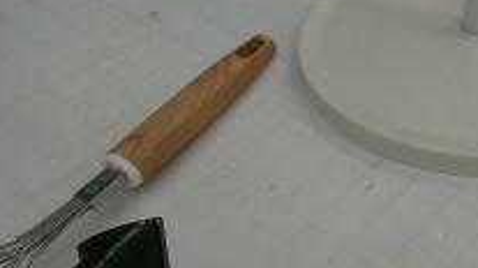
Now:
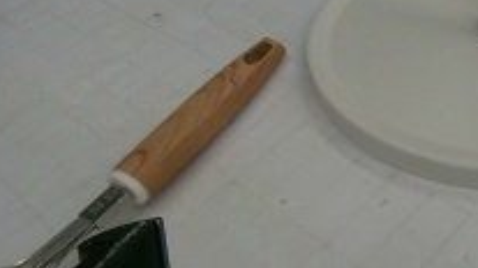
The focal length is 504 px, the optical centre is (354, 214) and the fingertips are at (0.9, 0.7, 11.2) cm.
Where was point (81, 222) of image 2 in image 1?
[76, 202]
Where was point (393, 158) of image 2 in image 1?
[379, 146]
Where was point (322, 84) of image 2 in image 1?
[311, 77]
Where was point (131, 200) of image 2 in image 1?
[124, 183]
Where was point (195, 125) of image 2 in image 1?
[188, 114]
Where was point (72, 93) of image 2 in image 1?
[69, 85]
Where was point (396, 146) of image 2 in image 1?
[380, 134]
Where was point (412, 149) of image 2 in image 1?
[396, 136]
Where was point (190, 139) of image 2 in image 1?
[183, 126]
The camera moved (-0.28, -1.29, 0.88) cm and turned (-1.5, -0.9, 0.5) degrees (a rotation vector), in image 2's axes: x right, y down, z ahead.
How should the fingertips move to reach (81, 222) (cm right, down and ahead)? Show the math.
Same point in image 1: (76, 202)
Lens distortion: small
With the camera's turn undone = (76, 202) rotated by (1.5, 0.9, -0.5) degrees = (86, 191)
Shift in y = 191 - 222 = -31 px
Pixels from centre = 191 - 214 = -23 px
Depth = (focal length * move down - pixels from centre * move ahead) / shift = (504 * (-1.29) - (-23) * 0.88) / (-31) = (-650.16 - (-20.24)) / (-31) = -629.92 / (-31) = 20.3 cm
Right of the camera = (x - centre x) * depth / focal length = (81 - 354) * 20.3 / 504 = -11.0 cm
Down from the camera = (y - centre y) * depth / focal length = (222 - 214) * 20.3 / 504 = 0.3 cm
Offset = (right, down, depth) - fingertips = (-11.0, 0.3, 20.3) - (0.9, 0.7, 11.2) = (-11.9, -0.4, 9.1) cm
Would the fingertips close on that exact spot? no
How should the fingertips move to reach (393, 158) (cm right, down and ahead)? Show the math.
Same point in image 1: (379, 146)
Lens distortion: small
With the camera's turn undone = (379, 146) rotated by (1.5, 0.9, -0.5) degrees = (386, 132)
Shift in y = 132 - 158 = -26 px
Pixels from centre = 132 - 214 = -82 px
Depth = (focal length * move down - pixels from centre * move ahead) / shift = (504 * (-1.29) - (-82) * 0.88) / (-26) = (-650.16 - (-72.16)) / (-26) = -578 / (-26) = 22.2 cm
Right of the camera = (x - centre x) * depth / focal length = (393 - 354) * 22.2 / 504 = 1.7 cm
Down from the camera = (y - centre y) * depth / focal length = (158 - 214) * 22.2 / 504 = -2.5 cm
Offset = (right, down, depth) - fingertips = (1.7, -2.5, 22.2) - (0.9, 0.7, 11.2) = (0.8, -3.2, 11.0) cm
Would the fingertips close on that exact spot? no
